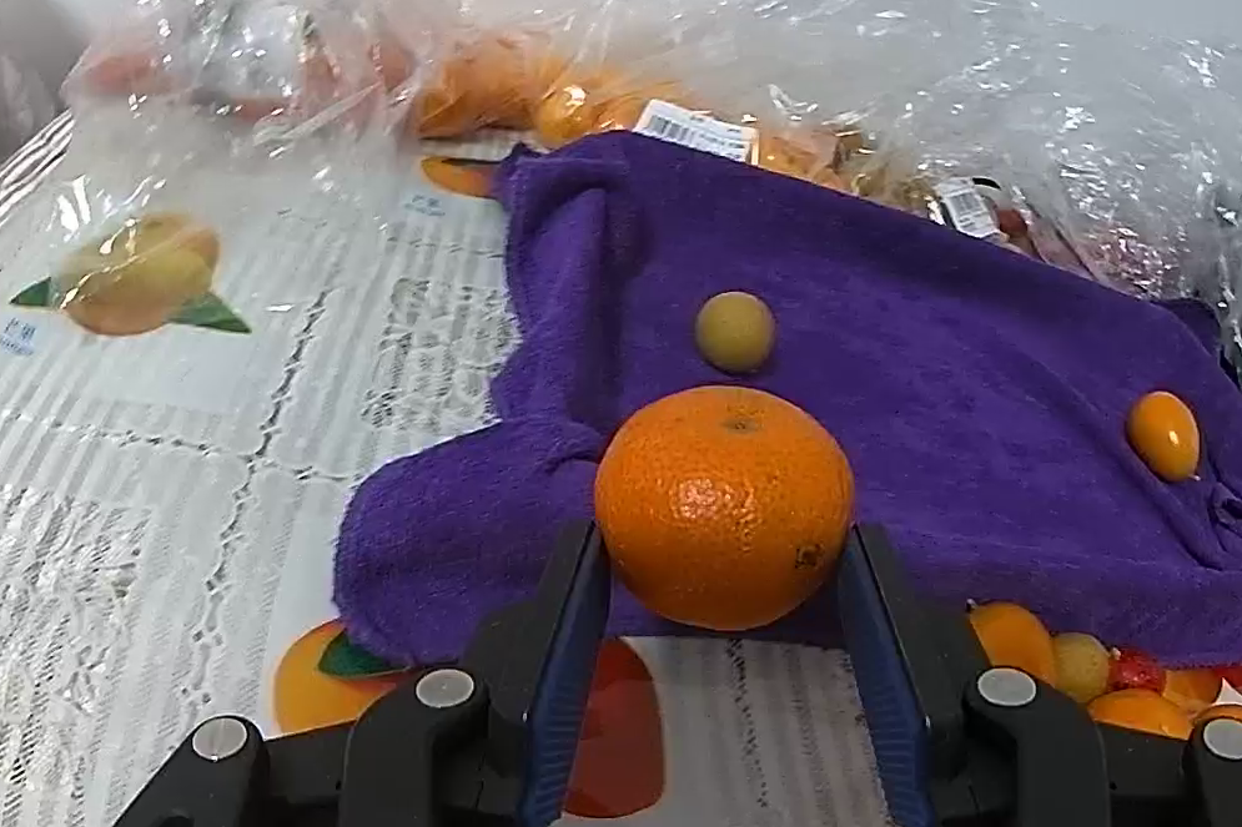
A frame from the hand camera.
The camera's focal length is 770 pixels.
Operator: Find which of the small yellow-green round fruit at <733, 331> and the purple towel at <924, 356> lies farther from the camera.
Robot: The purple towel.
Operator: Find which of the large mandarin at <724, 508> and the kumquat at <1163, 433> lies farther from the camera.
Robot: The kumquat.
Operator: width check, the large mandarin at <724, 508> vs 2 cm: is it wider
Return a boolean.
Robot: True
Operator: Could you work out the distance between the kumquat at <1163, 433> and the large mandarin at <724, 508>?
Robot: About 0.269 m.
